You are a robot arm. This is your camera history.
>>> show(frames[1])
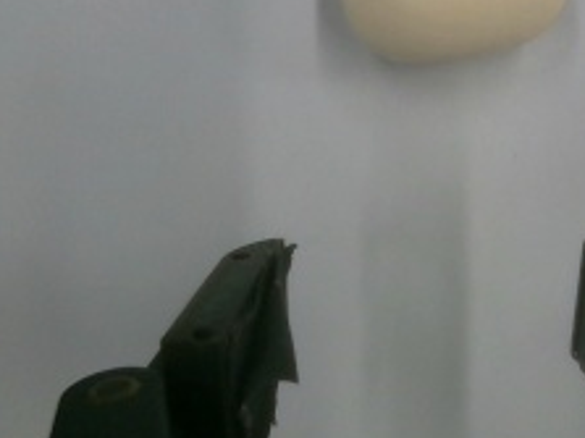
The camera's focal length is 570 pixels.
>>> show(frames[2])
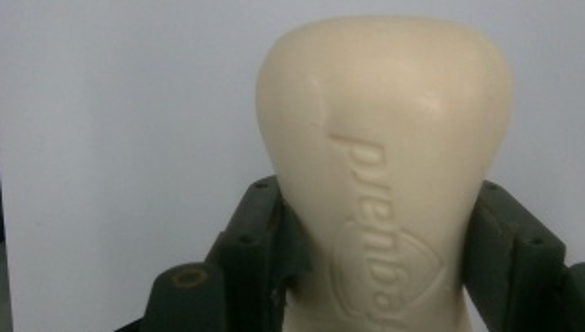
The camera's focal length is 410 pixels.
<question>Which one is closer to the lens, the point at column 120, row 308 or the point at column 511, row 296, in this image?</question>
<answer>That's the point at column 511, row 296.</answer>
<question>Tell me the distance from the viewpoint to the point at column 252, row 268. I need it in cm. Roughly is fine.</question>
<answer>7 cm.</answer>
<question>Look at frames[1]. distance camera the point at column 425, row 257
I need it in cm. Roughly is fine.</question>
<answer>Roughly 14 cm.</answer>
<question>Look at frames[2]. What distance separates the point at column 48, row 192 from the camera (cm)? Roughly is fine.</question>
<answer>About 18 cm.</answer>
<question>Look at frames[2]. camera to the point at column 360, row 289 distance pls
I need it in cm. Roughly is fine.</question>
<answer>It's roughly 8 cm from the lens.</answer>
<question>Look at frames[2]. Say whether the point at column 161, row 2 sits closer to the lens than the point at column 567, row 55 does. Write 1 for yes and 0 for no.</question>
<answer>0</answer>
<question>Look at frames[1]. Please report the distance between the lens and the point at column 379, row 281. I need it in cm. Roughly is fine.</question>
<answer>Looks like 15 cm.</answer>
